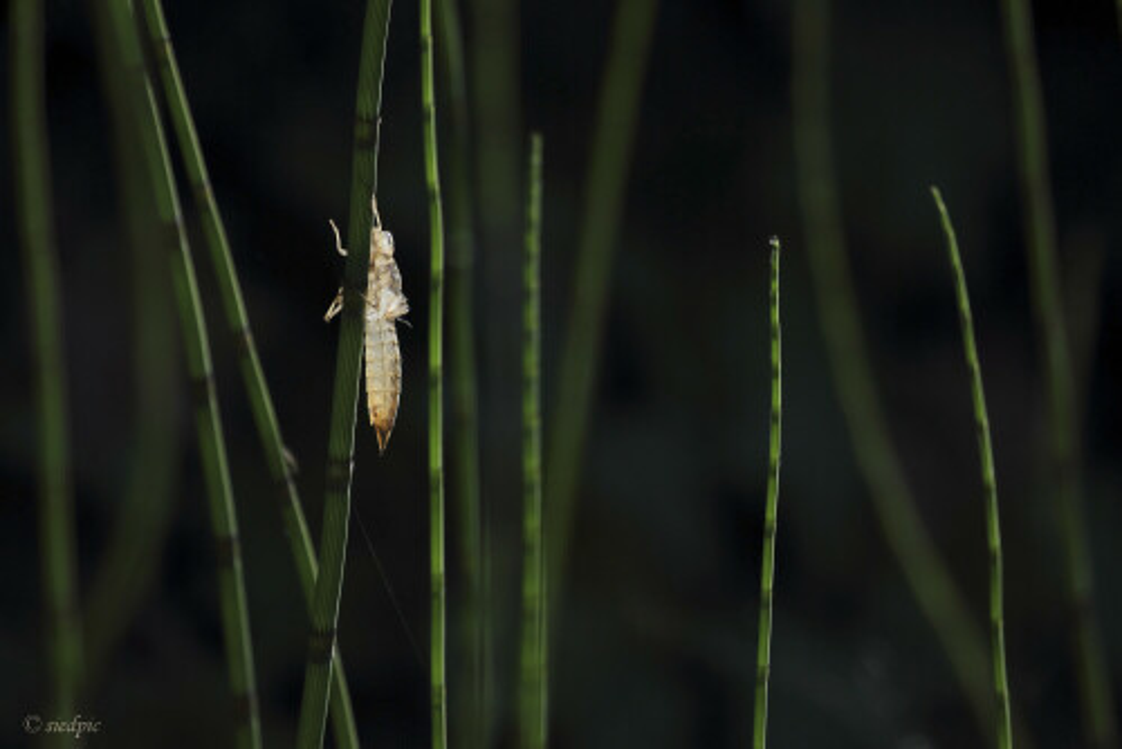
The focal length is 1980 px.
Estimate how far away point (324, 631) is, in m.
0.291
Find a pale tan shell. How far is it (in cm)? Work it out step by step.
Location: (382, 337)
Edges: (382, 232), (382, 449)
Size in the image = 449 - 232 = 217 px
Actual size: about 3.9 cm
Distance from the camera = focal length * actual size / size in the image = 1980 * 3.9 / 217 = 35.6 cm
